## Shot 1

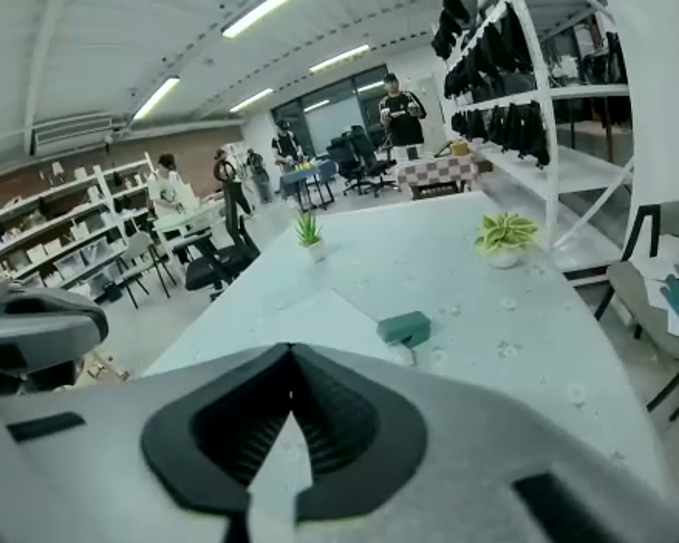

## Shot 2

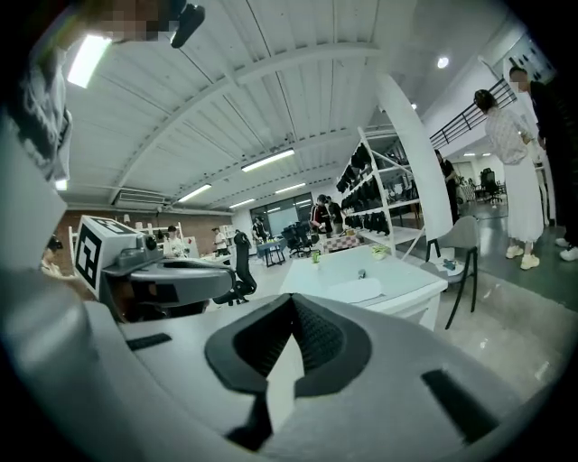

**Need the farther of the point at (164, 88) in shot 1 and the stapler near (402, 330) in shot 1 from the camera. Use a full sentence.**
In terms of distance to the camera, between the point at (164, 88) in shot 1 and the stapler near (402, 330) in shot 1 the larger belongs to the point at (164, 88) in shot 1.

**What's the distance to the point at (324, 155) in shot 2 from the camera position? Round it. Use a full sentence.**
The camera sees the point at (324, 155) in shot 2 at a depth of 3.8 metres.

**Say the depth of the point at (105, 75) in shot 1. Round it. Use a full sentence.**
Measured from the camera, the point at (105, 75) in shot 1 is 1.3 metres away.

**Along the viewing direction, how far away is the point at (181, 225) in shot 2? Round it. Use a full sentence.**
The distance from the camera to the point at (181, 225) in shot 2 is 3.8 metres.

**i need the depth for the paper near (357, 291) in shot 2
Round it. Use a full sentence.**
The estimated depth of the paper near (357, 291) in shot 2 from the camera is 0.5 metres.

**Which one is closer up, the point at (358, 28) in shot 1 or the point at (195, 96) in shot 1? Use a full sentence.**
In the comparison between the point at (358, 28) in shot 1 and the point at (195, 96) in shot 1, the closer to the camera is the point at (358, 28) in shot 1.

